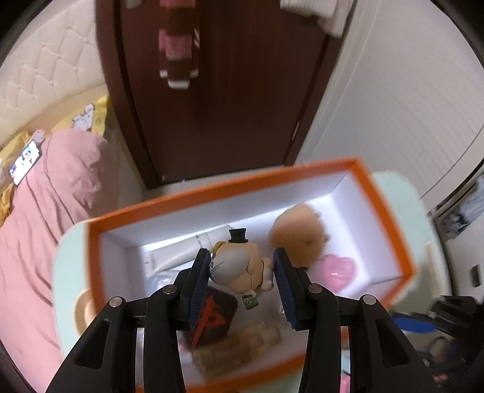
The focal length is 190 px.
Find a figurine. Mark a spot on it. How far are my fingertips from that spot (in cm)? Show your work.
Where the fingertips would meet: at (241, 253), depth ≈ 13.1 cm
Figurine: at (237, 266), depth ≈ 10.3 cm
Ahead = object depth − fingertip depth = 10.3 − 13.1 = -2.8 cm
Right of the fingertips ≈ -0.2 cm
Down from the fingertips ≈ 0.1 cm
Total distance = √(ahead² + right² + down²) = √((-2.8)² + (-0.2)² + 0.1²) = 2.8 cm
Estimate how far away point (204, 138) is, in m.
0.716
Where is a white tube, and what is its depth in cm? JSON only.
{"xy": [163, 258], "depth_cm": 15.6}
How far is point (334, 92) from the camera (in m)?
0.579
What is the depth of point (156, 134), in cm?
61.9
